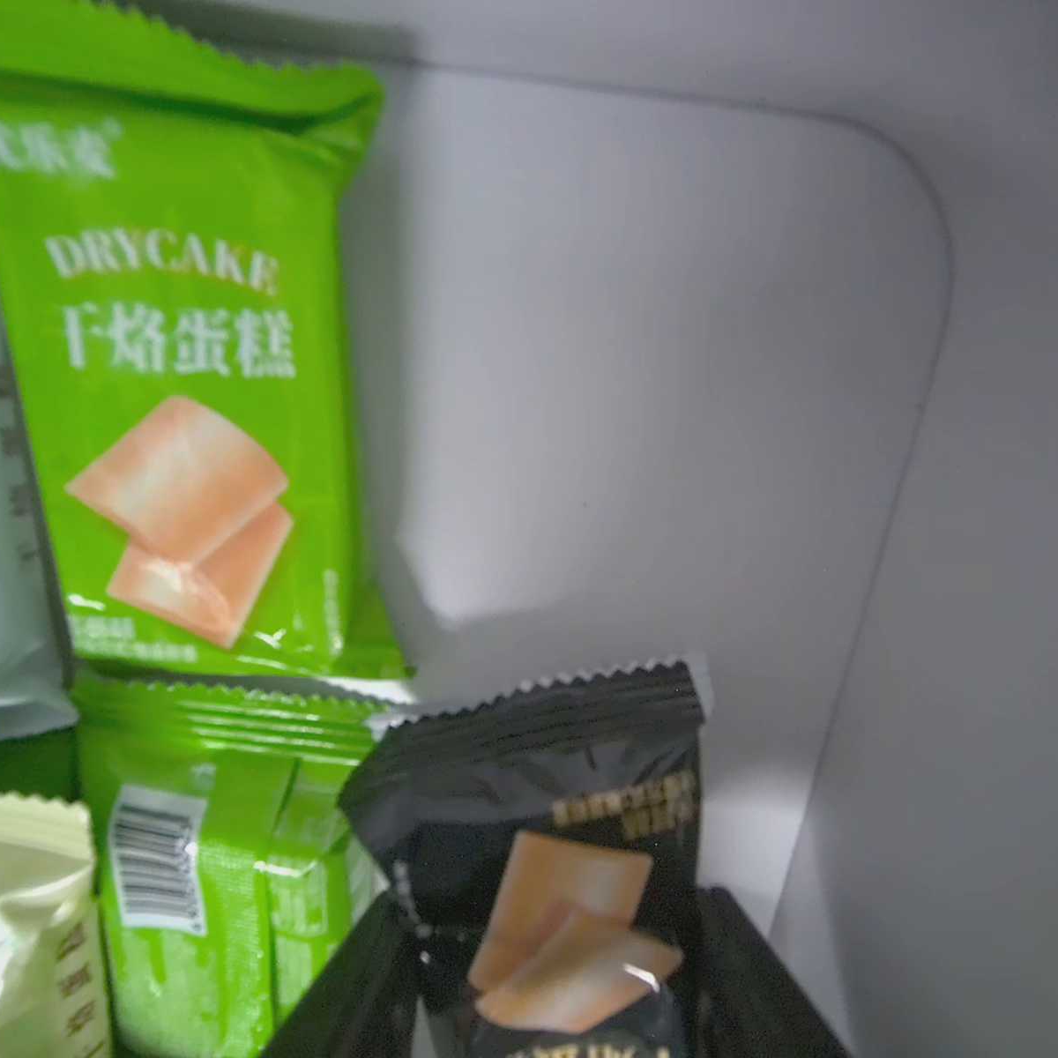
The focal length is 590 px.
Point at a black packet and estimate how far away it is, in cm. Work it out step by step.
Position in the image: (565, 762)
Endpoints: (403, 911), (698, 790)
Apparent size = √((698 - 403)² + (911 - 790)²) = 319 px
Real size ≈ 4.2 cm
Distance from the camera = focal length · real size / apparent size = 590 · 4.2 / 319 = 7.8 cm
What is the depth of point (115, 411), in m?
0.076
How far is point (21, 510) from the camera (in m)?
0.085
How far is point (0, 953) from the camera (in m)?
0.085
